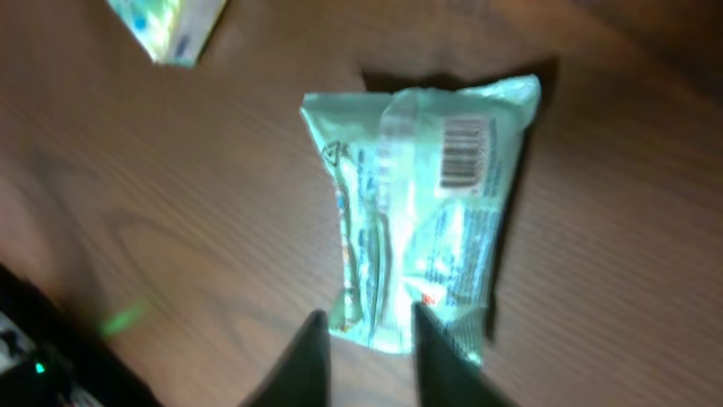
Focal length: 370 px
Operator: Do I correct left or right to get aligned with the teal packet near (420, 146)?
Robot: Right
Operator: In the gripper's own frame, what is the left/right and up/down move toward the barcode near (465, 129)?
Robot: Right by 3.5 centimeters and up by 4.3 centimeters
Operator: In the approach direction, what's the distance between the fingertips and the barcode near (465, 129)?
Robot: 4.6 centimeters
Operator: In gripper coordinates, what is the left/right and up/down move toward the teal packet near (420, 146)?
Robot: Right by 2.0 centimeters and up by 3.8 centimeters
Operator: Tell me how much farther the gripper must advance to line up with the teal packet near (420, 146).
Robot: 4.4 centimeters
